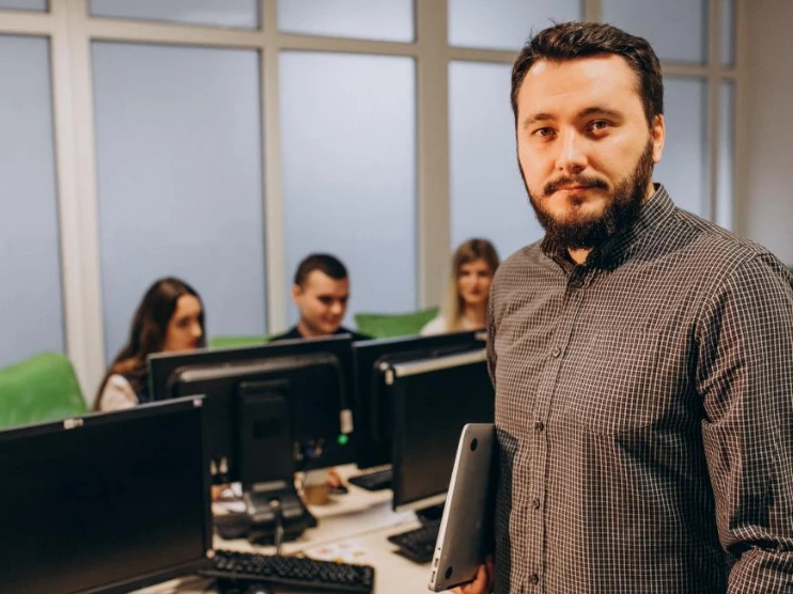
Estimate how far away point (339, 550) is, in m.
2.13
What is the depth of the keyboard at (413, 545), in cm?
210.9
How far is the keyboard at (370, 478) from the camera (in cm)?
267.2
